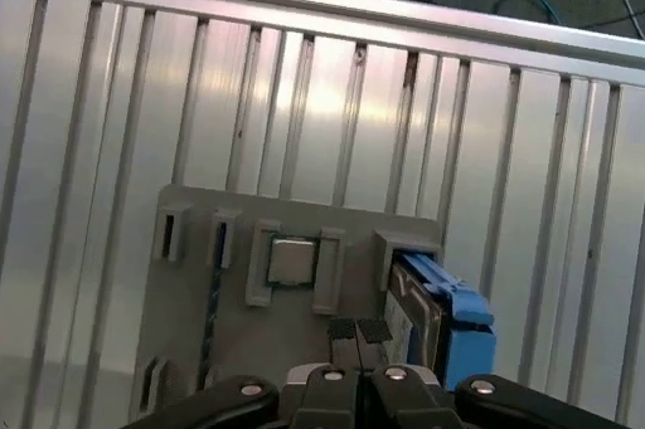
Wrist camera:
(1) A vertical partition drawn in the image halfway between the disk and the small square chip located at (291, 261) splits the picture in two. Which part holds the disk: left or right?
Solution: right
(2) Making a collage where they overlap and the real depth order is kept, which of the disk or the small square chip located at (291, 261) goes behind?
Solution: the small square chip
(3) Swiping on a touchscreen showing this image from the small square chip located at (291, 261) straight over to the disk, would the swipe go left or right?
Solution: right
